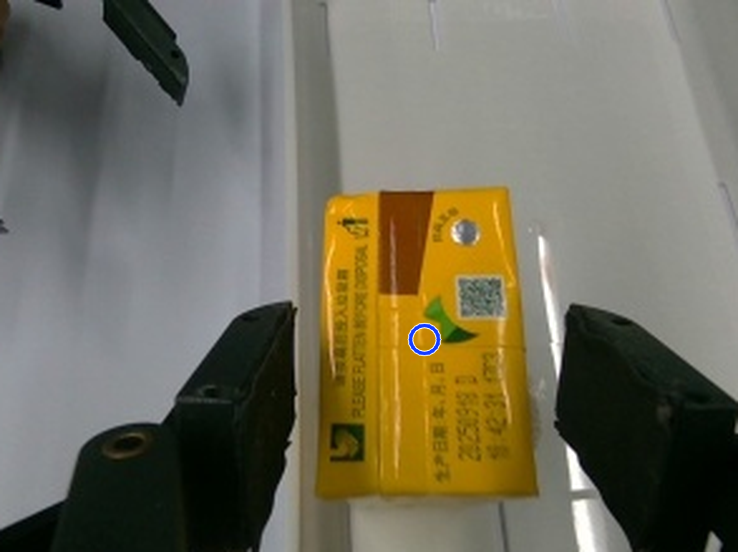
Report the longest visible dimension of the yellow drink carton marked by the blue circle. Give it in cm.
about 6.3 cm
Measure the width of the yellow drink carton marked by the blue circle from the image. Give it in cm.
about 4.0 cm
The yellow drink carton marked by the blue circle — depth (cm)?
about 10.8 cm
